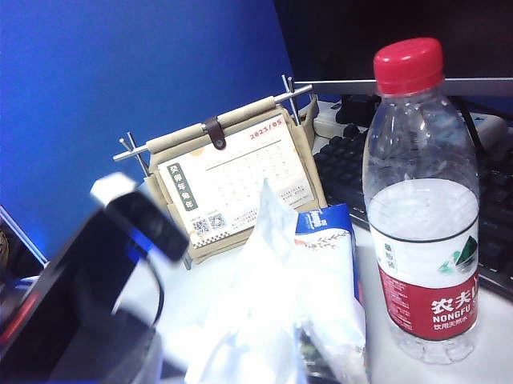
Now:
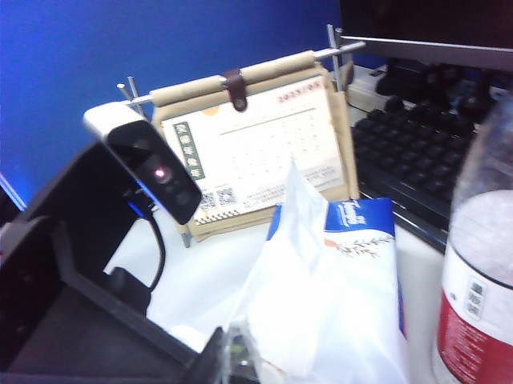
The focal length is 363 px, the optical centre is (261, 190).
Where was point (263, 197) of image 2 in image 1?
[248, 218]
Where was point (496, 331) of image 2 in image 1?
[408, 277]
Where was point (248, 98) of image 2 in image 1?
[226, 138]
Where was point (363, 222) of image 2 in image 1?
[325, 223]
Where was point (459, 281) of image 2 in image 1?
[378, 246]
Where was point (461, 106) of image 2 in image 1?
hidden
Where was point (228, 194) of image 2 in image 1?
[218, 219]
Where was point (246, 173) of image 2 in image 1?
[231, 199]
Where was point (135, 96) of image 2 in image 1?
[134, 147]
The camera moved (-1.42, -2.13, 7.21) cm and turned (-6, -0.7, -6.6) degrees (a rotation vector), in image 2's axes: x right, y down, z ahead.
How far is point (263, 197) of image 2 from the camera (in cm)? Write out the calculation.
In image 1: (248, 218)
Lens distortion: small
With the camera's turn undone = (248, 218) rotated by (6, 0.7, 6.6) degrees = (252, 179)
Parallax in y = 179 - 197 = -18 px
Pixels from centre = 179 - 190 = -11 px
Depth = (focal length · move down - pixels from centre · move ahead) / parallax = (363 · (-2.13) - (-11) · 7.21) / (-18) = (-773.19 - (-79.31)) / (-18) = -693.88 / (-18) = 38.5 cm
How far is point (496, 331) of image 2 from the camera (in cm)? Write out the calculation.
In image 1: (408, 277)
Lens distortion: small
With the camera's turn undone = (408, 277) rotated by (6, 0.7, 6.6) degrees = (401, 254)
Parallax in x = 401 - 496 = -95 px
Pixels from centre = 401 - 261 = 140 px
Depth = (focal length · move right - pixels from centre · move ahead) / parallax = (363 · (-1.42) - 140 · 7.21) / (-95) = (-515.46 - 1009.4) / (-95) = -1524.86 / (-95) = 16.1 cm
